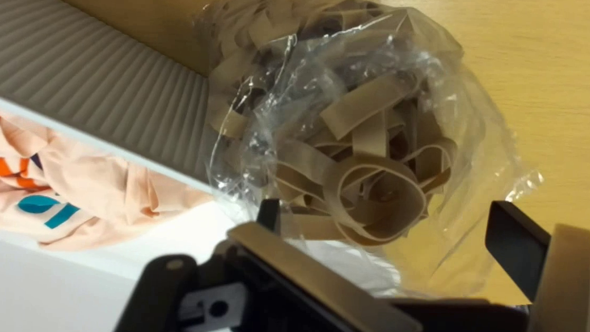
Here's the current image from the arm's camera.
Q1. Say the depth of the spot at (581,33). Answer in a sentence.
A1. From the lens, the spot at (581,33) is about 13.6 in away.

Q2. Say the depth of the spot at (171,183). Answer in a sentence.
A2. From the lens, the spot at (171,183) is about 12.6 in away.

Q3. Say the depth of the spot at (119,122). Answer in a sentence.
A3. From the lens, the spot at (119,122) is about 8.6 in away.

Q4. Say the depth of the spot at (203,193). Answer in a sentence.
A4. From the lens, the spot at (203,193) is about 13.4 in away.

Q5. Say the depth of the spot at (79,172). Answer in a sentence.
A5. From the lens, the spot at (79,172) is about 12.4 in away.

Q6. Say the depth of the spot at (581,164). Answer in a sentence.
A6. From the lens, the spot at (581,164) is about 17.2 in away.

